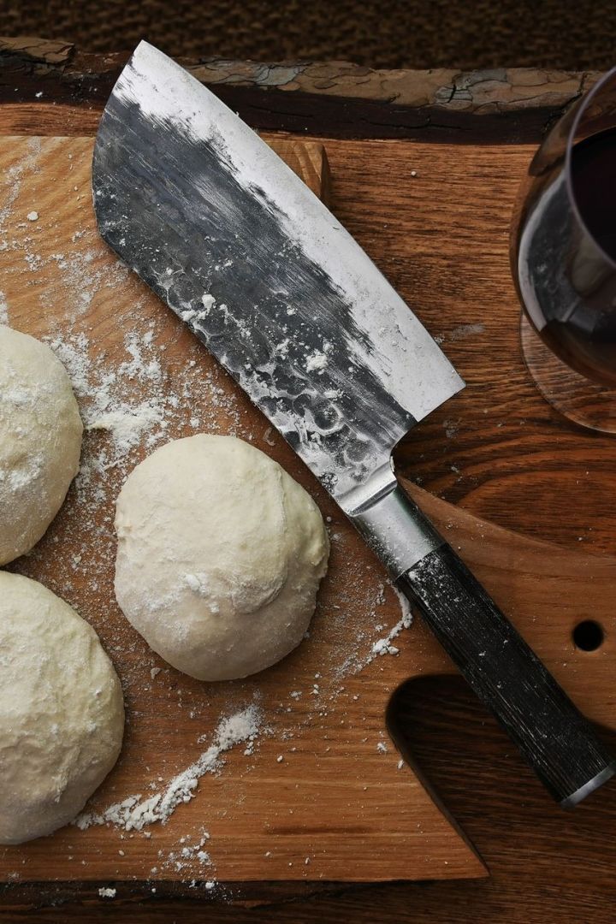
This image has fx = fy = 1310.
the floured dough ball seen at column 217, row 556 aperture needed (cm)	8.3
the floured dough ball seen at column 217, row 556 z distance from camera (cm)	49.9
